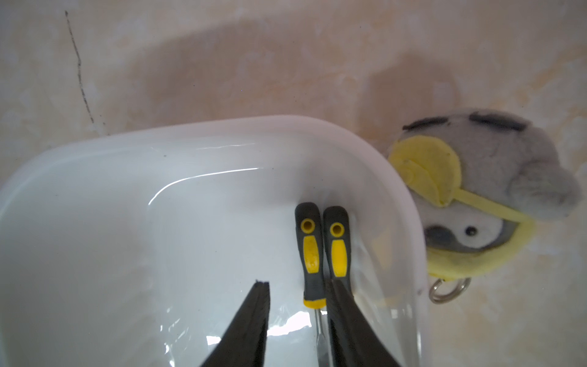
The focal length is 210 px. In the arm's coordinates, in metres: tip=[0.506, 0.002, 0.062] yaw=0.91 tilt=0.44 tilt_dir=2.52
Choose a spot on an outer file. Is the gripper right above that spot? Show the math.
Outer file: at (337, 251)
Going straight down, the gripper lands at: (296, 259)
Gap right in the picture ≈ 0.025 m
Gap up in the picture ≈ 0.010 m
Picture right, in the arm's axes = (cos(yaw), sin(yaw)) = (cos(0.91), sin(0.91)) = (0.614, 0.790)
Picture up, in the arm's axes = (-sin(yaw), cos(yaw)) = (-0.790, 0.614)
Move = gap right × picture right + gap up × picture up = 0.025 × (0.614, 0.790) + 0.010 × (-0.790, 0.614) = (0.007, 0.026) m
Target = tip + move = (0.506, 0.002) + (0.007, 0.026) = (0.513, 0.028) m
Length of the move = √(0.007² + 0.026²) = 0.027 m
Lined up (within 0.02 m)? 0.027 ≥ 0.02, so no
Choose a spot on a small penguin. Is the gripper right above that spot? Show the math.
Small penguin: at (476, 190)
Going straight down, the gripper lands at: (296, 259)
Gap right in the picture ≈ 0.071 m
Gap up in the picture ≈ 0.049 m
Picture right, in the arm's axes = (cos(yaw), sin(yaw)) = (cos(0.91), sin(0.91)) = (0.614, 0.790)
Picture up, in the arm's axes = (-sin(yaw), cos(yaw)) = (-0.790, 0.614)
Move = gap right × picture right + gap up × picture up = 0.071 × (0.614, 0.790) + 0.049 × (-0.790, 0.614) = (0.005, 0.086) m
Target = tip + move = (0.506, 0.002) + (0.005, 0.086) = (0.511, 0.088) m
Length of the move = √(0.005² + 0.086²) = 0.086 m
Lined up (within 0.02 m)? 0.086 ≥ 0.02, so no
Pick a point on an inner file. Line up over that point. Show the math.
Inner file: at (309, 251)
Going straight down, the gripper lands at: (296, 259)
Gap right in the picture ≈ 0.008 m
Gap up in the picture ≈ 0.010 m
Picture right, in the arm's axes = (cos(yaw), sin(yaw)) = (cos(0.91), sin(0.91)) = (0.614, 0.790)
Picture up, in the arm's axes = (-sin(yaw), cos(yaw)) = (-0.790, 0.614)
Move = gap right × picture right + gap up × picture up = 0.008 × (0.614, 0.790) + 0.010 × (-0.790, 0.614) = (-0.003, 0.012) m
Target = tip + move = (0.506, 0.002) + (-0.003, 0.012) = (0.503, 0.014) m
Length of the move = √((-0.003)² + 0.012²) = 0.012 m
Lined up before moving (within 0.02 m)? 0.012 < 0.02, so yes
